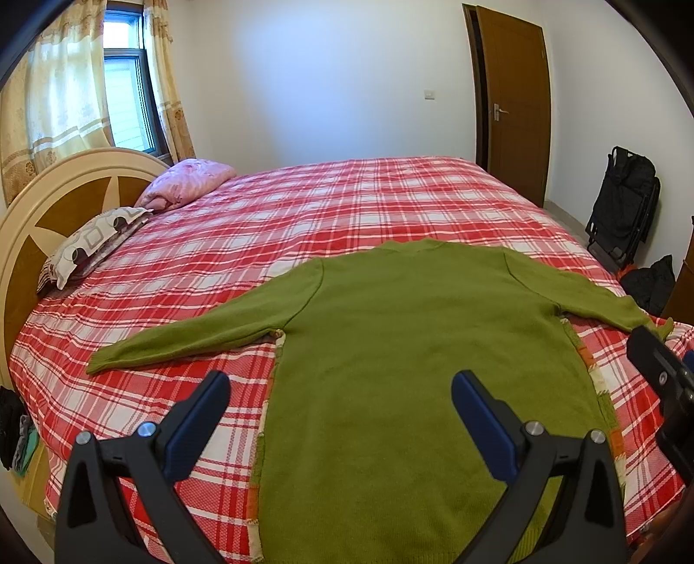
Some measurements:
- What is the distance between the camera and the surface at (494,170)? Roughly is fine.
- Somewhere near 181 cm.
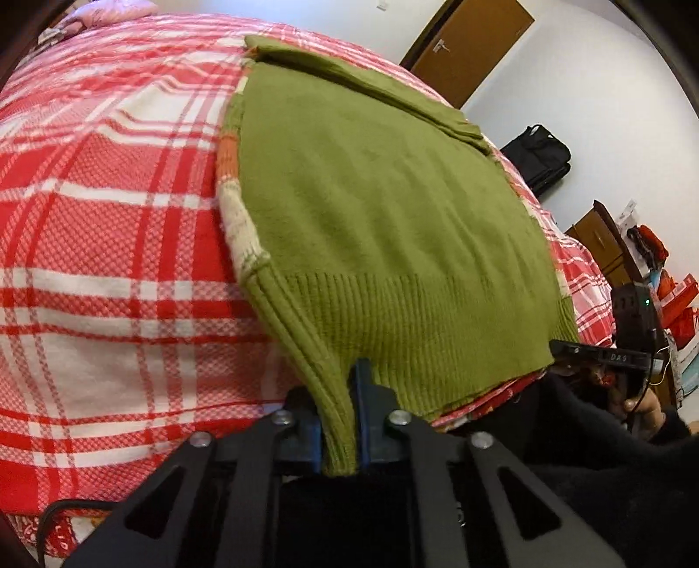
- What is the distance between the camera and the surface at (174,328)? Roughly is fine.
- Somewhere near 8 cm.
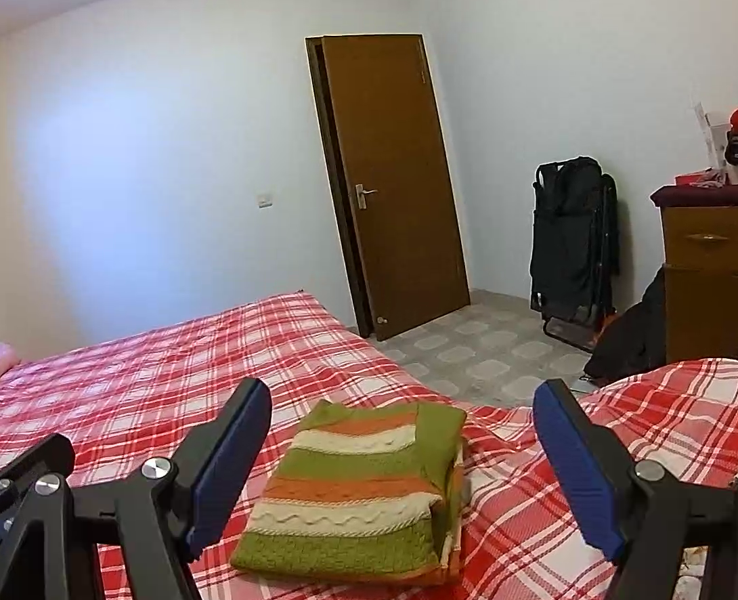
- What is the distance between the camera and the surface at (593,518)? Roughly is fine.
- Somewhere near 8 cm.
